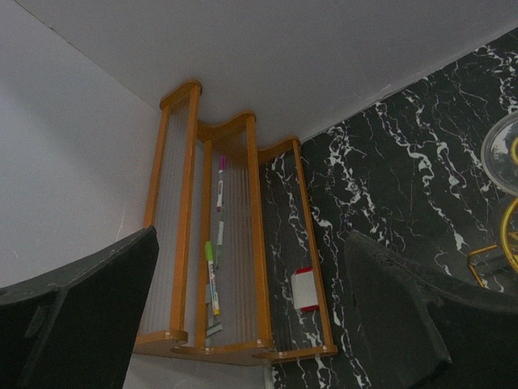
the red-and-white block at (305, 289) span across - 4.7 centimetres
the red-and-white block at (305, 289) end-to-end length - 7.9 centimetres
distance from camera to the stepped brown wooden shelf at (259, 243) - 53.6 centimetres
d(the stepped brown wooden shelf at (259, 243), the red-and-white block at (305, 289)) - 14.4 centimetres
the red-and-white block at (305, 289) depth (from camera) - 59.7 centimetres
